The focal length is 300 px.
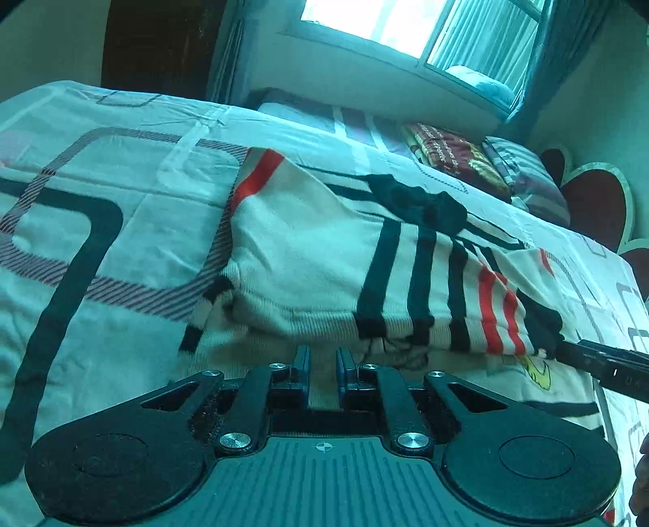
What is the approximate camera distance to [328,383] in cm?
18.1

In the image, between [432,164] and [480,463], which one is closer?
[480,463]

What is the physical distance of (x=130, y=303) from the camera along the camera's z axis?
171 millimetres

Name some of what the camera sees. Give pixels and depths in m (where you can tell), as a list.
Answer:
- heart-shaped headboard (597, 206)
- bedsheet (101, 195): 0.219 m
- small cream knit sweater (307, 258): 0.225 m

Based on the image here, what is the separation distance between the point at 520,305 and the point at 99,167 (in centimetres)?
47.4

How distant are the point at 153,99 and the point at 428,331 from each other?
0.523 metres

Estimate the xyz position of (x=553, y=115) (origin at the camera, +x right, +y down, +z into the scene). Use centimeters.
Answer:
(164.0, -119.5, 147.7)

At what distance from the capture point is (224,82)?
136.8cm

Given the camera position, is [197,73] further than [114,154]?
Yes

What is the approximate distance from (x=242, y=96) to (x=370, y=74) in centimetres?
76.2

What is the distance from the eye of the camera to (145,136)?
0.299 meters

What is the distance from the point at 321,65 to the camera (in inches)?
56.84

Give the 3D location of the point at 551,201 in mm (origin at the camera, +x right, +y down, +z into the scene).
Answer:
(1224, -436, 1279)

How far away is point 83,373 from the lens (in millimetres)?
129

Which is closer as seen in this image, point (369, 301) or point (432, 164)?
point (369, 301)

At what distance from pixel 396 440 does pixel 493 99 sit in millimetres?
2391

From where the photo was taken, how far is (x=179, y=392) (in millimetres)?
81

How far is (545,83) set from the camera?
1.305m
